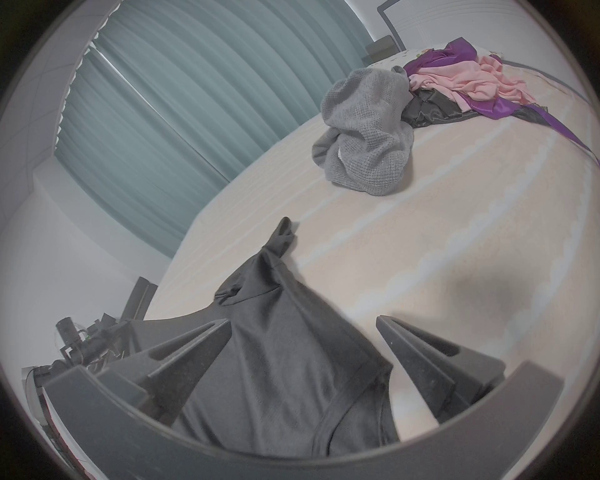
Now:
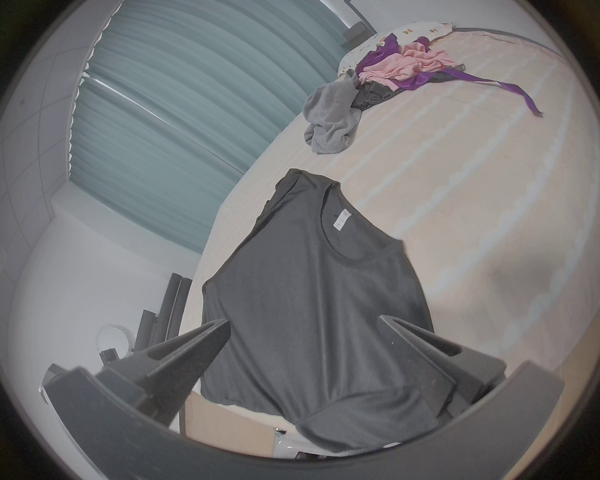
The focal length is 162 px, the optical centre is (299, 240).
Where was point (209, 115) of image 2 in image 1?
[204, 108]
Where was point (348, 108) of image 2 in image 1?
[399, 118]
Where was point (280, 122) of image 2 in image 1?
[281, 130]
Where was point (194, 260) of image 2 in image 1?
[163, 265]
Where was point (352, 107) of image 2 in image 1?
[402, 118]
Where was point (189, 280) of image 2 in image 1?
[155, 287]
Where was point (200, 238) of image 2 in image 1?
[173, 242]
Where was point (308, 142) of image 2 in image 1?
[318, 159]
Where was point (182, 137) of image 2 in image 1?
[170, 129]
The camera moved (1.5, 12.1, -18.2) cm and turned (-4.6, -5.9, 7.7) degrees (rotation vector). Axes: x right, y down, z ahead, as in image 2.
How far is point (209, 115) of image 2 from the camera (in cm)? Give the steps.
Same point in image 1: (204, 108)
Lens distortion: too large to triangulate
Depth ≈ 111.5 cm
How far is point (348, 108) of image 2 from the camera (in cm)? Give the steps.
Same point in image 1: (399, 118)
Lens distortion: too large to triangulate
Depth ≈ 33.1 cm
